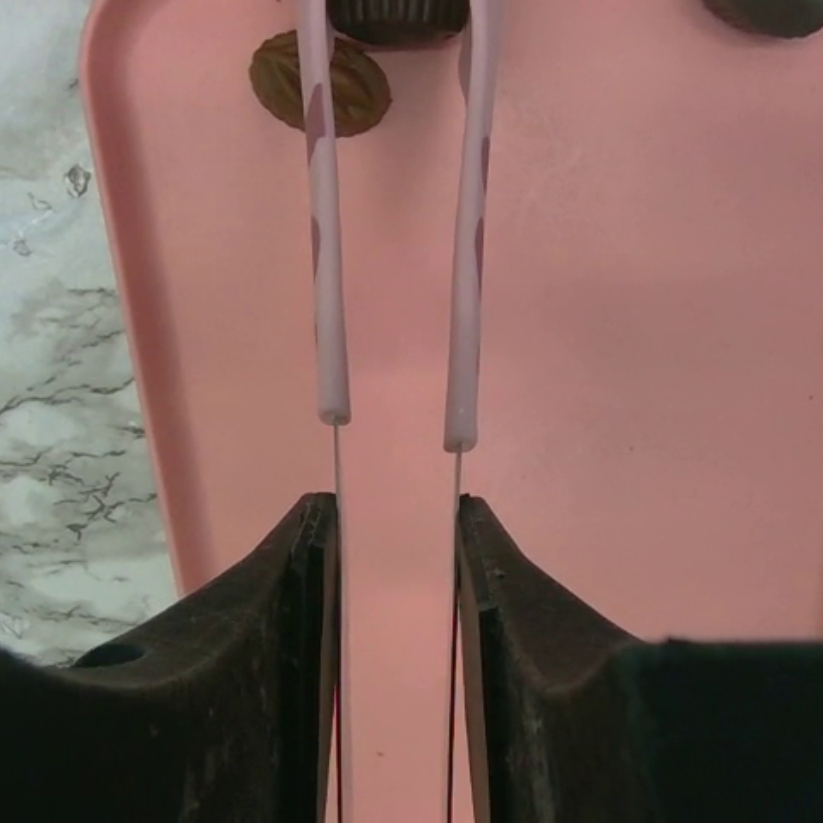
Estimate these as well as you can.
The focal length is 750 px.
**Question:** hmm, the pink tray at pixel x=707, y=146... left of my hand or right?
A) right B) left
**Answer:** A

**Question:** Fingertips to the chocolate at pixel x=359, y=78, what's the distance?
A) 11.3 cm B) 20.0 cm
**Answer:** A

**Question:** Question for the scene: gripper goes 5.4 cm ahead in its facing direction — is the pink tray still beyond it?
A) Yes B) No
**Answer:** A

